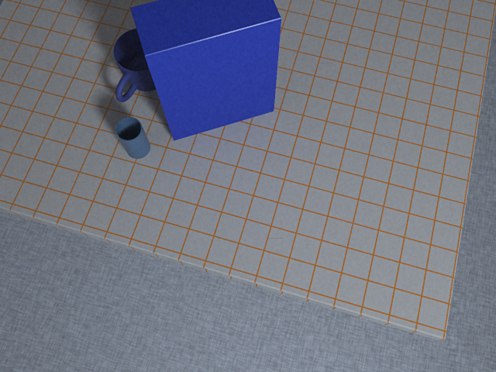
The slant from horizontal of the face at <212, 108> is 90°.
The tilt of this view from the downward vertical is 20°.
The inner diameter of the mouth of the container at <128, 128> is 0.034m.
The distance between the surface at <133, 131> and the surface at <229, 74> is 0.185m.
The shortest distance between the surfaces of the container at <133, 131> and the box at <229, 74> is 0.035m.
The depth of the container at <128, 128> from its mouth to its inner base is 0.060m.
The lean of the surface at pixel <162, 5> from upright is 90°.
